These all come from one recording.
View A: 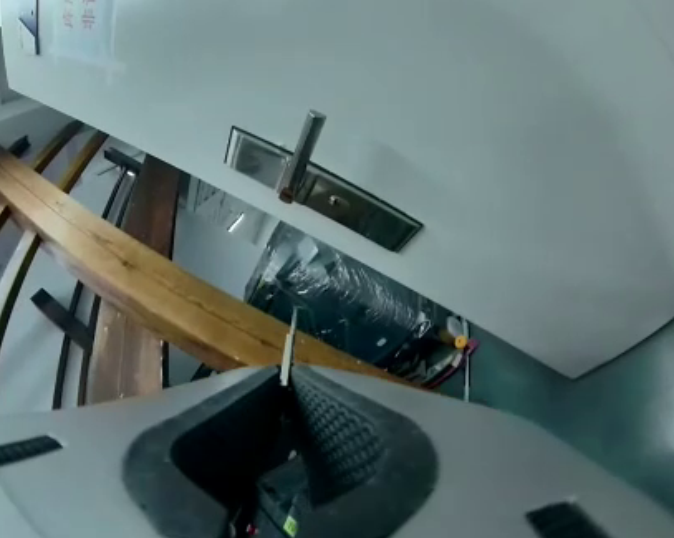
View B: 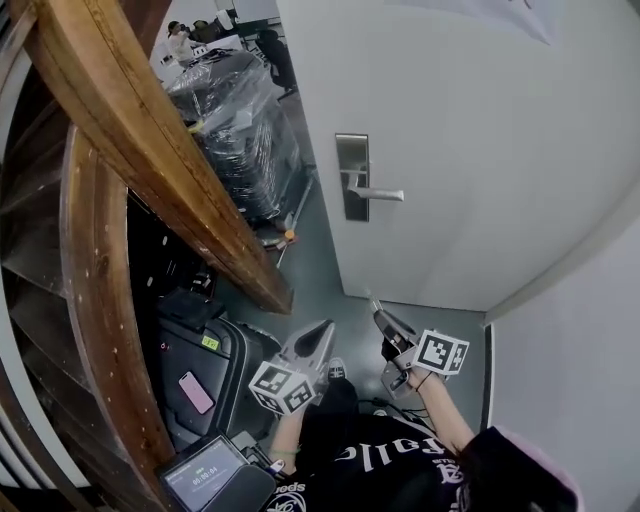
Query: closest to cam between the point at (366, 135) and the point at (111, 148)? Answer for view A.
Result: The point at (366, 135) is in front.
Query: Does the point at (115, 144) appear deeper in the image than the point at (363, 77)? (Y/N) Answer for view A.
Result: Y.
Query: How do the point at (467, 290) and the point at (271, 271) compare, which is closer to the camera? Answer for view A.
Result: The point at (467, 290), by the look of it.
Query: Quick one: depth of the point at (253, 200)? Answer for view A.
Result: Maybe 433 mm.
